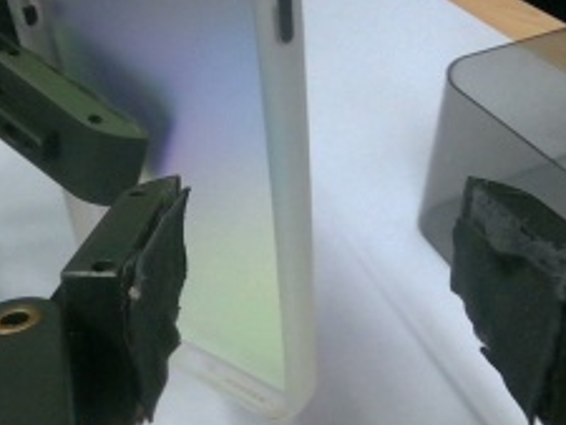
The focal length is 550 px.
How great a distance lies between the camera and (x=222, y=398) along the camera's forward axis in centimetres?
24.4

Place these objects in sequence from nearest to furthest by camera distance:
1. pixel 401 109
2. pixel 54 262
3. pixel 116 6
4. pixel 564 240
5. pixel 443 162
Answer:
pixel 564 240, pixel 116 6, pixel 443 162, pixel 54 262, pixel 401 109

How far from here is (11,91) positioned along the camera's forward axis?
12.1 centimetres

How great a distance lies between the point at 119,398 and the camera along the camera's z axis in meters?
0.071

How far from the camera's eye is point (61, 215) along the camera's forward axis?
1.065 feet

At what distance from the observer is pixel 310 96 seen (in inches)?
15.96

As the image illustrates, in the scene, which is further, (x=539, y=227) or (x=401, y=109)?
(x=401, y=109)

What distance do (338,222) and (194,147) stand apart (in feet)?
0.648

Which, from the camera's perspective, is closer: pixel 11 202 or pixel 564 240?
pixel 564 240

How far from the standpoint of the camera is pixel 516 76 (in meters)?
0.280

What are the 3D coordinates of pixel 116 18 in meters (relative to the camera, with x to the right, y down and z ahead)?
(-0.037, -0.043, 0.118)

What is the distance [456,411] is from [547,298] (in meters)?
0.185

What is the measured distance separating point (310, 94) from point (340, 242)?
0.482 ft

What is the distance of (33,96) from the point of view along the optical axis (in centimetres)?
11.9

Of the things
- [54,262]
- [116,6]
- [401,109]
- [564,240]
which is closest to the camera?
[564,240]

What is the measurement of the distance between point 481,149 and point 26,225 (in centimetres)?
25.4

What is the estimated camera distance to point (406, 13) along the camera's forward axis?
49.8cm

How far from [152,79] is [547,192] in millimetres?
161

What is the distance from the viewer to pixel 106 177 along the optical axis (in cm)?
12.4

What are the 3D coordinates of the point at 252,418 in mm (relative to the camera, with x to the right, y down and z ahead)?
(-13, 89, 239)

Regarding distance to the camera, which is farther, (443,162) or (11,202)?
(11,202)

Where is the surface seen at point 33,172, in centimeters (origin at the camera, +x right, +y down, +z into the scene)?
(-16.3, -2.7, 35.1)

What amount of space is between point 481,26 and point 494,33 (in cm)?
1.4
